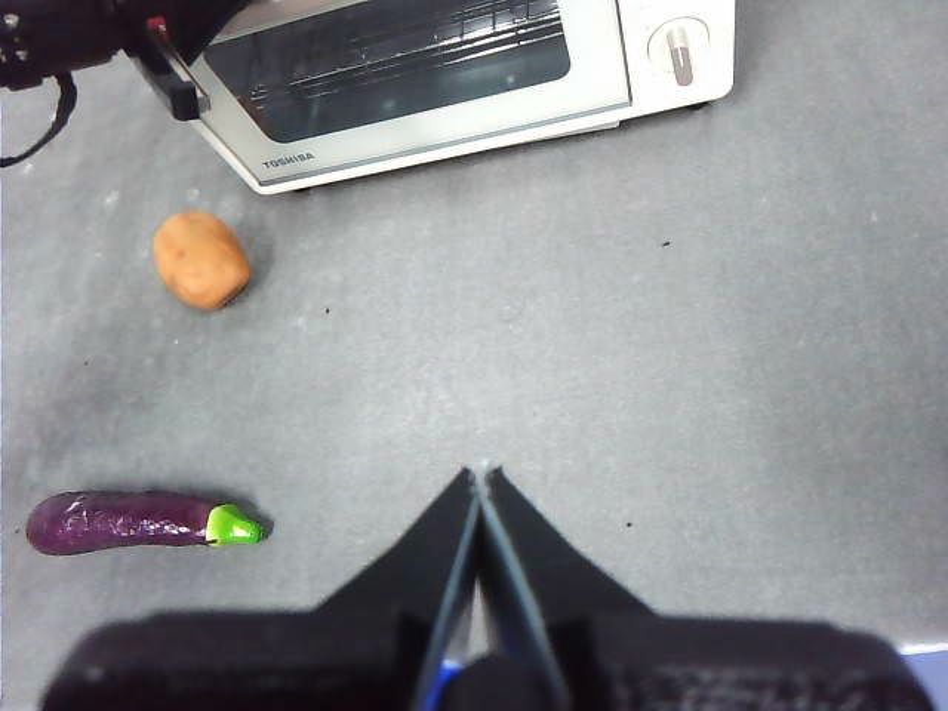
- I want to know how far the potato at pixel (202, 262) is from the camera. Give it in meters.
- 0.484 meters
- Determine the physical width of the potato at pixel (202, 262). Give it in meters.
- 0.074 meters
